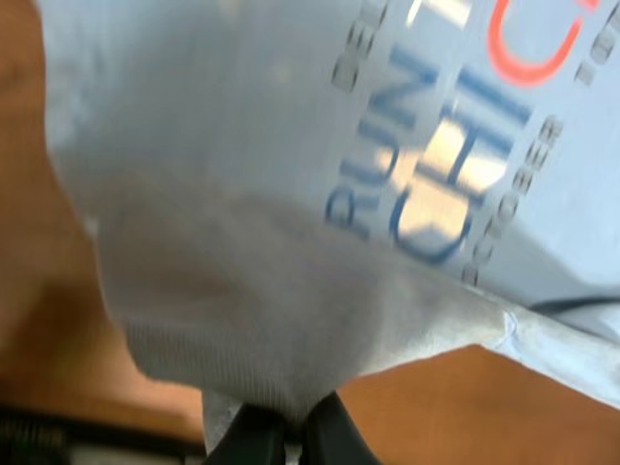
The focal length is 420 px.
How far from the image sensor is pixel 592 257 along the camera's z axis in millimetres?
307

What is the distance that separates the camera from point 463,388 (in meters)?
0.330

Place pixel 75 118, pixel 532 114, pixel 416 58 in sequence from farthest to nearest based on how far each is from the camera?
pixel 532 114
pixel 416 58
pixel 75 118

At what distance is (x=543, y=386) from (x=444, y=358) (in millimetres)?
101

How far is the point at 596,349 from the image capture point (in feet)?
1.065

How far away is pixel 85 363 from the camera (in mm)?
262

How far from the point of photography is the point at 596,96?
0.262 meters

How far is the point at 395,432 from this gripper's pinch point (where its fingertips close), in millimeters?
279

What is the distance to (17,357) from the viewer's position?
0.251m

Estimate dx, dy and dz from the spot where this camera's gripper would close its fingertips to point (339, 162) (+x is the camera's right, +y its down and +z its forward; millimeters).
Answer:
(21, -75, 150)

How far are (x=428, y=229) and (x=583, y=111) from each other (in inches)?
4.70

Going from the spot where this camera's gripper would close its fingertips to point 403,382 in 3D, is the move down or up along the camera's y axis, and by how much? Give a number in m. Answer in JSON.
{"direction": "down", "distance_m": 0.079}

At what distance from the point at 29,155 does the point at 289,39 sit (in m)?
0.149

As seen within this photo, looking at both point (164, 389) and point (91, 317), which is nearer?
point (91, 317)

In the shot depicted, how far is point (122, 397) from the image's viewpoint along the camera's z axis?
0.904 feet

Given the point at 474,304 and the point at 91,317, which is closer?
the point at 91,317

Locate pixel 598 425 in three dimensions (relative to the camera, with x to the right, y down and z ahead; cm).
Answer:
(25.7, 17.2, 37.8)

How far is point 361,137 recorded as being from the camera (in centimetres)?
24.3

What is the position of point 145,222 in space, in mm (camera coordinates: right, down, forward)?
(-92, -5, 230)

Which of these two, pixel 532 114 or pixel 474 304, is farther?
pixel 474 304

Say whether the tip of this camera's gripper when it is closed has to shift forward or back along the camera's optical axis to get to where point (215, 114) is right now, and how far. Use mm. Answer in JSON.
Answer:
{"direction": "forward", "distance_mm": 128}

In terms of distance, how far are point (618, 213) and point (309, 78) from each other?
0.781 ft

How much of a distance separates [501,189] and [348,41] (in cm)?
13.6

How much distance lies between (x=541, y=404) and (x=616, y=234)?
0.505 ft

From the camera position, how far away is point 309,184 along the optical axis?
0.808ft

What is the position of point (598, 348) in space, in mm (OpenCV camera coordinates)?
(220, 88, 325)

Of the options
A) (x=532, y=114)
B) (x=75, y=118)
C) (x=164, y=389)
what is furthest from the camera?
(x=164, y=389)
